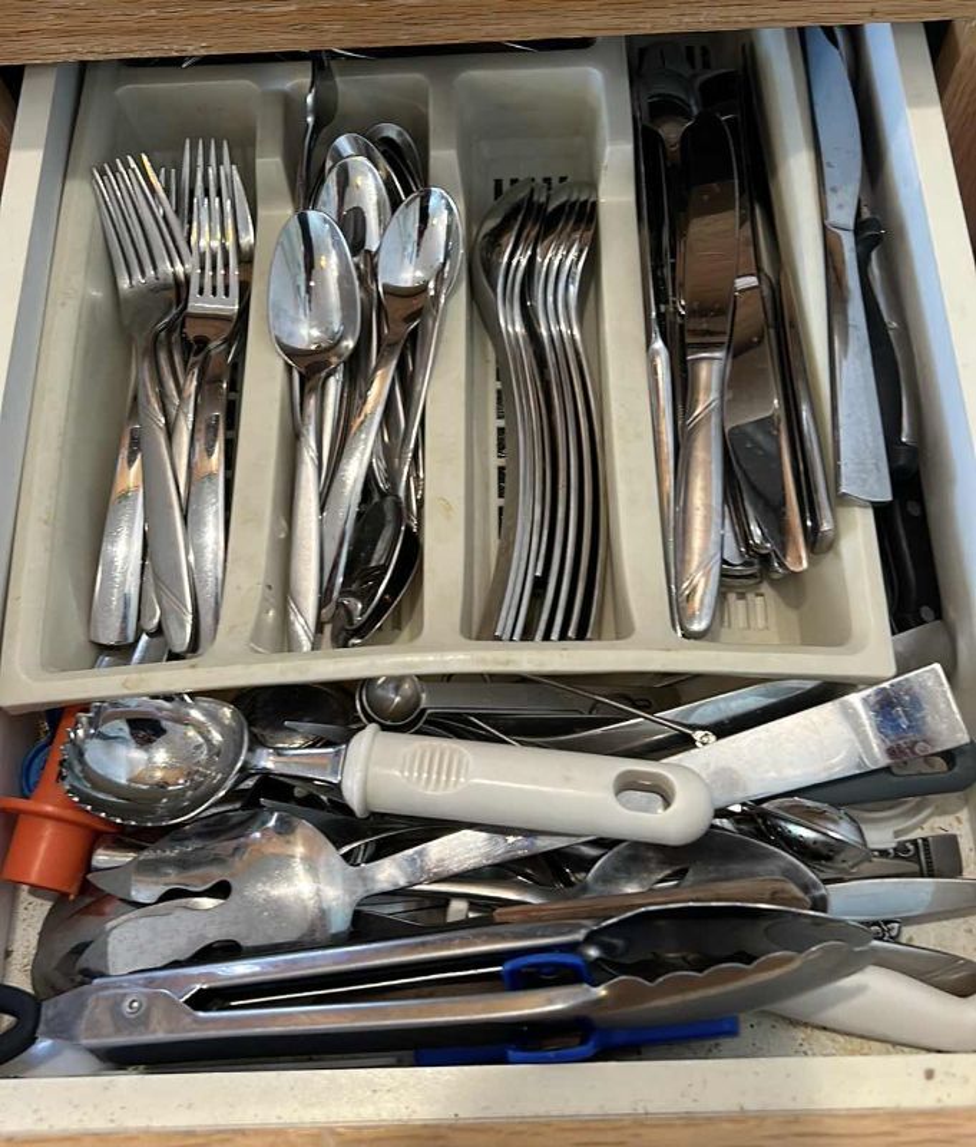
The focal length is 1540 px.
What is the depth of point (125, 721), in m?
0.53
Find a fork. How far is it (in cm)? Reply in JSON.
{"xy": [214, 377], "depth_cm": 58.8}
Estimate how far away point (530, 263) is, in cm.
60.5
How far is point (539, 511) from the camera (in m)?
0.57
